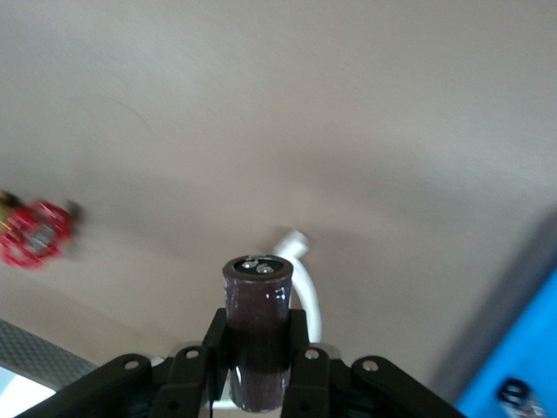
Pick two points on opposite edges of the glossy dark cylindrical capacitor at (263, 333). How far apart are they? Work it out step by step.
True size ≈ 2.4 cm
Endpoints: (230, 333), (287, 333)
Size in pixels = 287 - 230 = 57 px
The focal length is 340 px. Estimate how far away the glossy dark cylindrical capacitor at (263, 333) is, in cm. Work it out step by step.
Distance = focal length × true size / size in pixels = 340 × 2.4 / 57 = 14.3 cm
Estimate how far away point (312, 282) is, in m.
0.285
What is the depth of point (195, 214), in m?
0.268
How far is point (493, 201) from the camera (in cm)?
26.8
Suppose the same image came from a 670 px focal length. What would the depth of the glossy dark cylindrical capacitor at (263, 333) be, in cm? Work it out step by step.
Distance = focal length × true size / size in pixels = 670 × 2.4 / 57 = 28.2 cm
